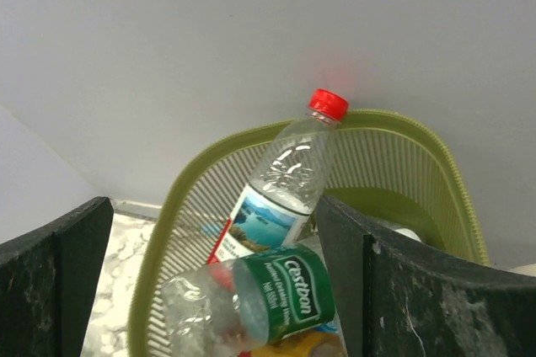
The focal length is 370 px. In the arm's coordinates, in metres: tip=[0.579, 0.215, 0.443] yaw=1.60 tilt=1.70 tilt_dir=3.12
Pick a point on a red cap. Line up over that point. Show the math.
Red cap: pixel (329, 103)
Where the gripper would land: (314, 344)
Error right in the picture ~ 0.061 m
Error up in the picture ~ 0.156 m
Picture right, in the arm's axes = (cos(yaw), sin(yaw)) = (cos(1.60), sin(1.60)) = (-0.029, 1.000)
Picture up, in the arm's axes = (-sin(yaw), cos(yaw)) = (-1.000, -0.029)
Move = error right * picture right + error up * picture up = 0.061 * (-0.029, 1.000) + 0.156 * (-1.000, -0.029) = (-0.158, 0.056) m
Goal = tip + move = (0.579, 0.215) + (-0.158, 0.056) = (0.421, 0.271) m
Distance to move = sqrt((-0.158)**2 + 0.056**2) = 0.168 m
Lined up already (within 0.02 m)? 0.168 >= 0.02, so no
